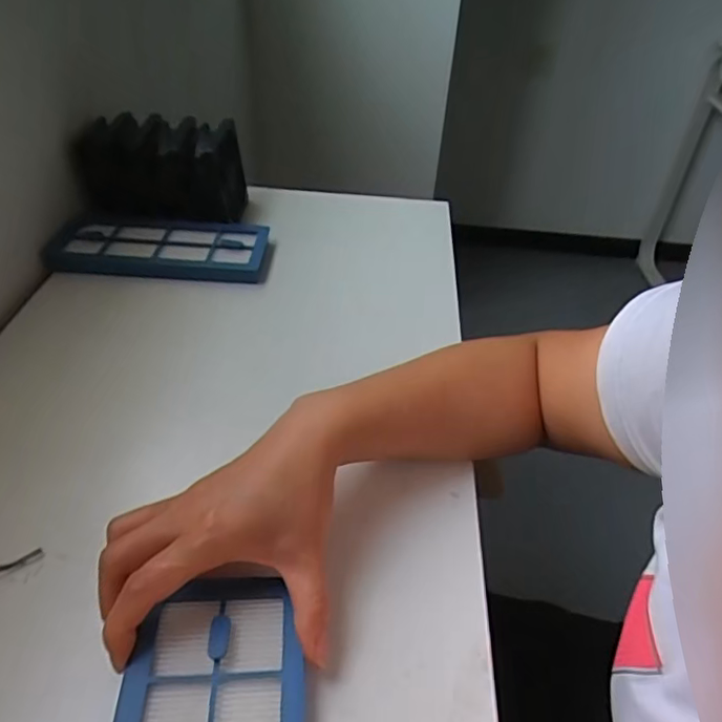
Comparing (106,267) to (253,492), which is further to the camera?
(106,267)

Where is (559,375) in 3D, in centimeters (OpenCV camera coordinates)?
(13.7, 1.0, 40.2)

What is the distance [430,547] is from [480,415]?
0.308 ft

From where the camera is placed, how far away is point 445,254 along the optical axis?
2.852ft

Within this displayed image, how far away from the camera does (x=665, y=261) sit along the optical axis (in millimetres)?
2059

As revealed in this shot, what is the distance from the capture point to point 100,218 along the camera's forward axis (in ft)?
2.017

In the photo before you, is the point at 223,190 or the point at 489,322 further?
the point at 489,322

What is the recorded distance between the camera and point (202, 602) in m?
0.320

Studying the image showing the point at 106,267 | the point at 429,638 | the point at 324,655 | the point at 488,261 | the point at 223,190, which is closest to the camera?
the point at 324,655

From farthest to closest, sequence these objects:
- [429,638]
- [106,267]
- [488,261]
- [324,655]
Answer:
[488,261], [106,267], [429,638], [324,655]

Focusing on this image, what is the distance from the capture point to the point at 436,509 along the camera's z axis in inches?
15.39

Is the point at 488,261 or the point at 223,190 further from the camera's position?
the point at 488,261

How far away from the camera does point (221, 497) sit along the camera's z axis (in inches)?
12.26

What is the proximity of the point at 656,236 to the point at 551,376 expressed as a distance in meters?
1.916

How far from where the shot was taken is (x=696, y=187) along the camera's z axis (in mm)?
2061

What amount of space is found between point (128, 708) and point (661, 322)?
0.329 m

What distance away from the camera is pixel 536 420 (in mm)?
411

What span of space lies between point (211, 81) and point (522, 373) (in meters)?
0.793

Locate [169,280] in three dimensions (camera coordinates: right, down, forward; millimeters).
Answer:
(-185, -78, 565)

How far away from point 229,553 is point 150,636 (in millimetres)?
61

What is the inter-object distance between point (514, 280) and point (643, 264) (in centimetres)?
48.7

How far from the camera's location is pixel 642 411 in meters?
0.312

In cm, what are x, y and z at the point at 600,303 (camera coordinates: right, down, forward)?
(87.2, -20.8, 212.6)
